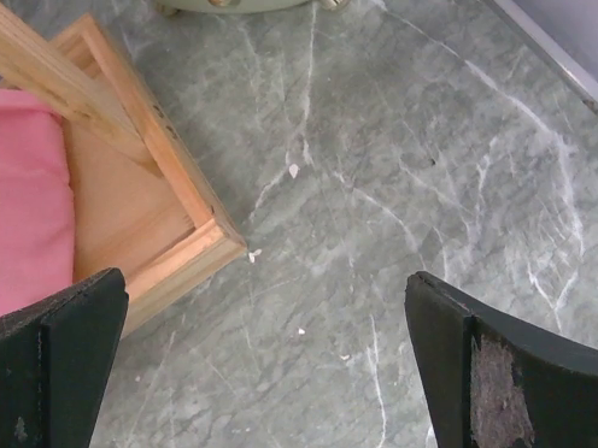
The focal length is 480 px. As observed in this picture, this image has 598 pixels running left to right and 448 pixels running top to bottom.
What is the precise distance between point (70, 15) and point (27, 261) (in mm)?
259

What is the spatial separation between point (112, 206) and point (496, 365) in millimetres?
366

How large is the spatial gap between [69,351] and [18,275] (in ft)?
0.95

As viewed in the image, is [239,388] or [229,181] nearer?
[239,388]

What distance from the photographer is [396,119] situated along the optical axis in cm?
36.5

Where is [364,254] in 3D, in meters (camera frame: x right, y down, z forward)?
(0.047, 0.022, 0.347)

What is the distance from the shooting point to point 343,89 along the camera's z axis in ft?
1.25

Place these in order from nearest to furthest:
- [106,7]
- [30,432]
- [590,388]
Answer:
[590,388]
[30,432]
[106,7]

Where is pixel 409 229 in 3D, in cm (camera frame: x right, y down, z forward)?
(7.9, 0.4, 34.5)

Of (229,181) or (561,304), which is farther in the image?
(229,181)

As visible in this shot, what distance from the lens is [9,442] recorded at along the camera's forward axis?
0.276ft

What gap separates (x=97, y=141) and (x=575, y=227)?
0.38m

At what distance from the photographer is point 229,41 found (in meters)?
0.41

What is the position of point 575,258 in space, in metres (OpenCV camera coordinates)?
(0.183, 0.023, 0.318)

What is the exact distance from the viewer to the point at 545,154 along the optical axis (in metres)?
0.34

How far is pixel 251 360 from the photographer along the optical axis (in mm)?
347

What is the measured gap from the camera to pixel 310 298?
34.9 centimetres

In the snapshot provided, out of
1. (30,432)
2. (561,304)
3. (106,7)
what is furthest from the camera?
(106,7)

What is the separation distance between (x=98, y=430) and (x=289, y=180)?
9.63 inches

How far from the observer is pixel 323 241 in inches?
14.02

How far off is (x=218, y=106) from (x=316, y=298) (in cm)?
18.2

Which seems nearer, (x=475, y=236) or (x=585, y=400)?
(x=585, y=400)

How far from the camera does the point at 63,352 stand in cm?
10.5
